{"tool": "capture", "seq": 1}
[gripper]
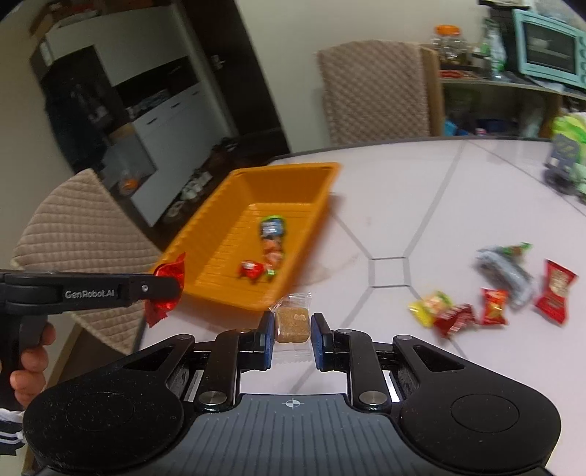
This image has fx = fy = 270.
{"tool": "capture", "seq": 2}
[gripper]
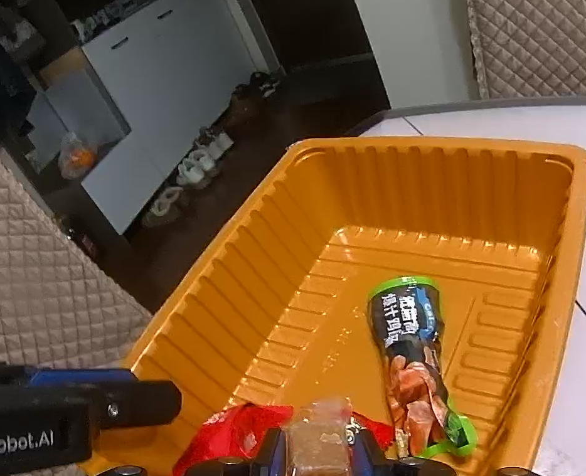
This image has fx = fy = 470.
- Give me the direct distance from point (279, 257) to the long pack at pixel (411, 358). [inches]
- 5.2 inches.
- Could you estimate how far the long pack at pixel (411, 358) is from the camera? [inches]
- 8.8 inches.
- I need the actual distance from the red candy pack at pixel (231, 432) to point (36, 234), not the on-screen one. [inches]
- 27.8 inches.
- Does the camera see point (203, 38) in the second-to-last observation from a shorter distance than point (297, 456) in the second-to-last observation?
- No.
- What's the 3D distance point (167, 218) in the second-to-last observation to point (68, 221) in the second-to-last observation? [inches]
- 60.0 inches.
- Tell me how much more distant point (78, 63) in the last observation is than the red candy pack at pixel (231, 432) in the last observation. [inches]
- 65.0 inches.
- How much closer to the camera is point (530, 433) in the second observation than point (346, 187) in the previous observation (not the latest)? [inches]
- 13.6 inches.
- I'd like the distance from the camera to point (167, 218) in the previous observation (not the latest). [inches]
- 84.7 inches.
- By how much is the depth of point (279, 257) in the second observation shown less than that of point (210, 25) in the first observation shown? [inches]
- 70.3 inches.
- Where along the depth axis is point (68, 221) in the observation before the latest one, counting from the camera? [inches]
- 26.5 inches.
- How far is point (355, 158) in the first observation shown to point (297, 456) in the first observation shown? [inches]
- 22.7 inches.
